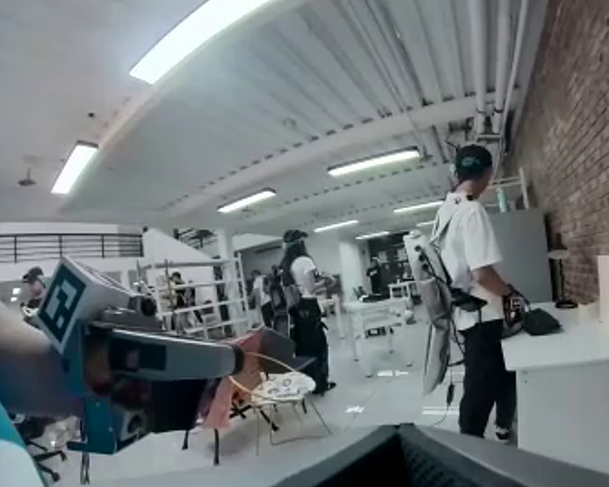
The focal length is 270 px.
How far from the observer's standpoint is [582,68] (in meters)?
0.819

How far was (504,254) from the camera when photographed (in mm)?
1854

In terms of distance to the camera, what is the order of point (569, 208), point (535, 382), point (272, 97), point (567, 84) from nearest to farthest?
point (535, 382)
point (567, 84)
point (569, 208)
point (272, 97)

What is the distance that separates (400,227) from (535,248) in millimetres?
2565

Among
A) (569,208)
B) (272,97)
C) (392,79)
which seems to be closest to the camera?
(569,208)

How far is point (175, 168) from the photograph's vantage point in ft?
13.261

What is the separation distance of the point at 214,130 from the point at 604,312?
149.44 inches

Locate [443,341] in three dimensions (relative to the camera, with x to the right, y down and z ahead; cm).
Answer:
(66.1, 47.5, 116.1)

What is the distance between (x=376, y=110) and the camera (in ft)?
9.952

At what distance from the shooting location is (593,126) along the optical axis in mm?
837

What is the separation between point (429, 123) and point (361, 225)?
2041mm

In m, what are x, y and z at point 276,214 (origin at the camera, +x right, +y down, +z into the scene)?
(-0.517, -0.530, 5.269)

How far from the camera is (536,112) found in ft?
5.470

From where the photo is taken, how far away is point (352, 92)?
2710 millimetres

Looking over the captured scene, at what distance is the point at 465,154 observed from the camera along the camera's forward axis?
115.7 centimetres

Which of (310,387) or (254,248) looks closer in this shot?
(310,387)

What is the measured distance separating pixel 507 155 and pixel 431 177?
1.191 metres

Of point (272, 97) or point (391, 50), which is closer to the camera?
point (391, 50)

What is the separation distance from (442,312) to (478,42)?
173.9cm

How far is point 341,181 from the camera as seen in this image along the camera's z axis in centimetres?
455.9

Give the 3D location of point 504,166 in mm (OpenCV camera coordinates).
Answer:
(2741, -1236, 3278)

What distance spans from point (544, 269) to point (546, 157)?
92.9cm
